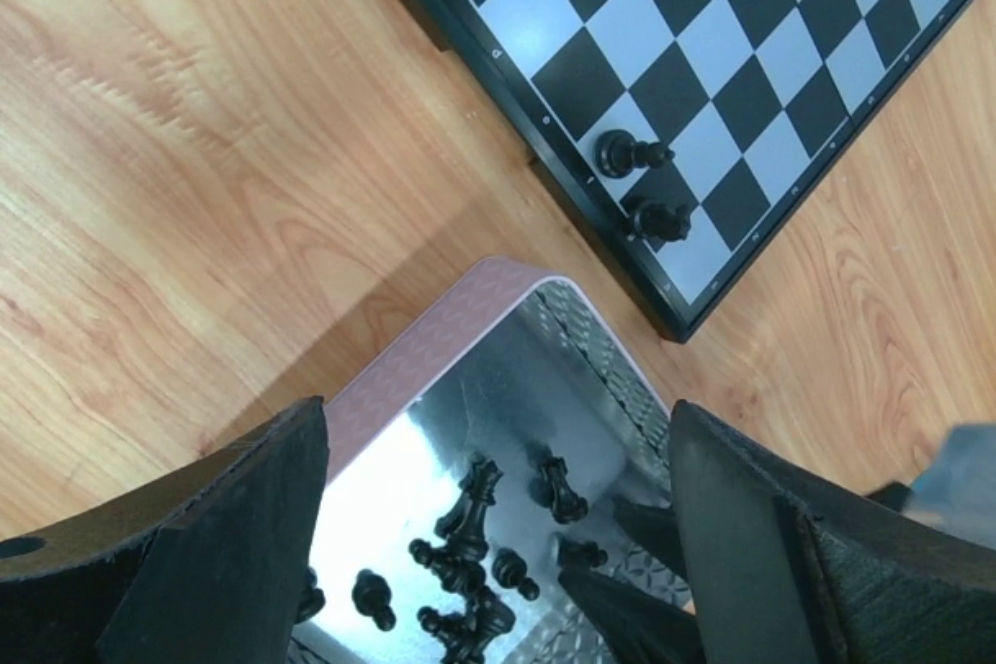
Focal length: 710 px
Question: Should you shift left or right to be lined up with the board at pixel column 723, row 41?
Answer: right

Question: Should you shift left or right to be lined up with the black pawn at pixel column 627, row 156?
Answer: right

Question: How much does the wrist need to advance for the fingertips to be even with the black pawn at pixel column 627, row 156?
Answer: 14.7 cm

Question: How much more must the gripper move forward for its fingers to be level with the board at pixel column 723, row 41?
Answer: 20.5 cm

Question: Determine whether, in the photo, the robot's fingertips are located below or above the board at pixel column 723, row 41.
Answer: below

